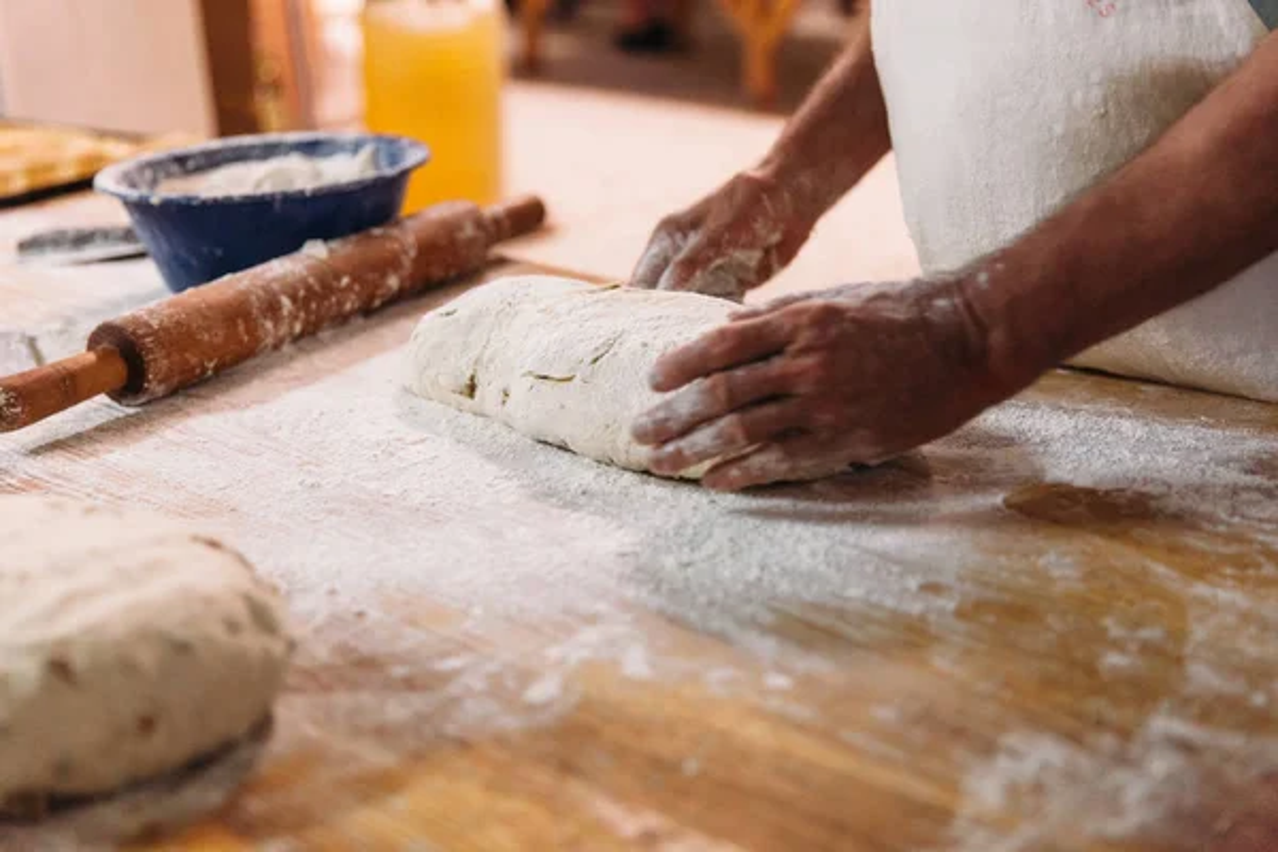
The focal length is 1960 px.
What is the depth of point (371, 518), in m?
1.231
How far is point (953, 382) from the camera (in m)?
1.170
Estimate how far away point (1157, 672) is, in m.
1.085
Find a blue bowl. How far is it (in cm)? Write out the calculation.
Location: (256, 218)
Edge pixels: (133, 222), (427, 158)
Apparent size = √((427 − 133)² + (222 − 158)²) = 301 px
Physical size ≈ 23.5 cm
Depth = focal length × physical size ÷ apparent size = 1960 × 23.5 ÷ 301 = 153.0 cm
